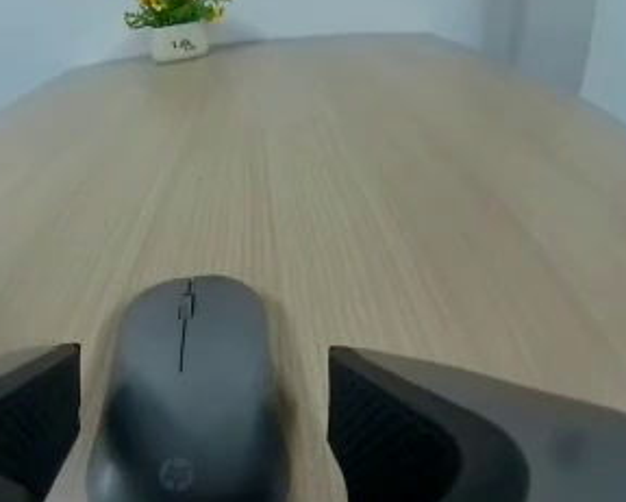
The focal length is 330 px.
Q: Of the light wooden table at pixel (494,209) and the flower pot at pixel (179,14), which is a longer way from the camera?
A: flower pot
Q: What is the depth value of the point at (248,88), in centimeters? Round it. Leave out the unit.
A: 40
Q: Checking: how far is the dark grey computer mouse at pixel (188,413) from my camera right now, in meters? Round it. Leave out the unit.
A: 0.08
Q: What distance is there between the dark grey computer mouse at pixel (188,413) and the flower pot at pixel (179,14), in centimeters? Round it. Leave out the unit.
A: 70
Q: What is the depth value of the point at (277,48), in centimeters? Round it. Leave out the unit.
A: 60
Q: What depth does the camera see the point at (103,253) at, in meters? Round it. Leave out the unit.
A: 0.17
